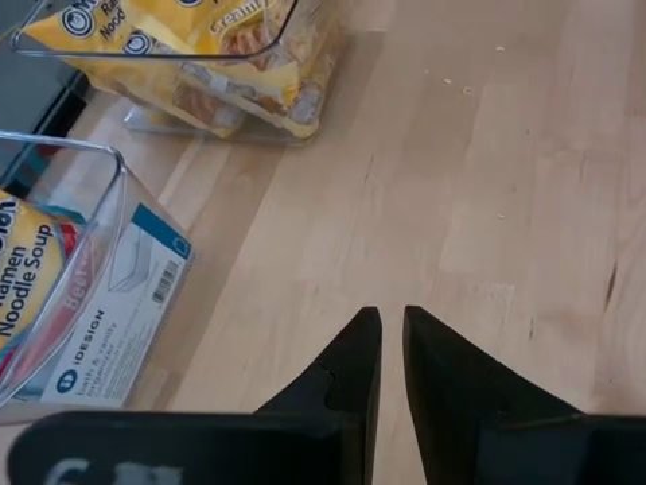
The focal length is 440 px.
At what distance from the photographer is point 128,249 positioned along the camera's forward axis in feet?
0.795

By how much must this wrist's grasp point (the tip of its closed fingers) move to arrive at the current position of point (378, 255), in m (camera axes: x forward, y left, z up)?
(0.178, -0.021, 0.012)

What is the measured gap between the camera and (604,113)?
0.285 meters

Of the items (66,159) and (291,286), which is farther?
(66,159)

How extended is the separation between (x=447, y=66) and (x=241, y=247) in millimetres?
214

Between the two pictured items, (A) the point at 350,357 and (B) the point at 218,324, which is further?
(B) the point at 218,324

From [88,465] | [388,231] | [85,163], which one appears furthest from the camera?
[85,163]

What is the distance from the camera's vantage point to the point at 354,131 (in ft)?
1.111

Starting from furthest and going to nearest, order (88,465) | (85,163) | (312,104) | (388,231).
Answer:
(85,163) > (312,104) > (388,231) > (88,465)

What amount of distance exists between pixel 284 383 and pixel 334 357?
20.5 cm

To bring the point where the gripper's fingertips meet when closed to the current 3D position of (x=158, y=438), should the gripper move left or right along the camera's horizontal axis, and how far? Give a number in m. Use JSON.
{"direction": "left", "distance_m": 0.030}

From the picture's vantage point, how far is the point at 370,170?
1.045ft

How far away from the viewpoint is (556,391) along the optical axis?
0.223 meters

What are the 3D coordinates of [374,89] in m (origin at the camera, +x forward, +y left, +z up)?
(0.351, -0.042, 0.124)

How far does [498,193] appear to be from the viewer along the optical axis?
0.282 m

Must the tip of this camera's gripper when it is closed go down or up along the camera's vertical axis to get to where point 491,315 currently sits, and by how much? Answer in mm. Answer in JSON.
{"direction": "down", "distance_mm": 23}

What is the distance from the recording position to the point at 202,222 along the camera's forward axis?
341 millimetres

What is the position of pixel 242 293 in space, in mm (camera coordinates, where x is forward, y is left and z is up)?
(304, 55, -35)

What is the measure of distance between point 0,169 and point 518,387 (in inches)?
19.16

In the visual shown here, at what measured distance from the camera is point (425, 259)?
0.907ft

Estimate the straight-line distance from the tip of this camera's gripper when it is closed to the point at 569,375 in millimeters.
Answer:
172

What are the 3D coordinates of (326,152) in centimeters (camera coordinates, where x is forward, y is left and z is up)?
(33.7, -0.3, 6.9)

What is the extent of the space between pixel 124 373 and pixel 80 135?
0.278m

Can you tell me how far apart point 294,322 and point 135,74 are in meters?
0.218

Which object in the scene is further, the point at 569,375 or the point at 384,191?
the point at 384,191

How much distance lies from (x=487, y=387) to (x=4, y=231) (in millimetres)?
295

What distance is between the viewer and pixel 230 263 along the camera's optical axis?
1.041ft
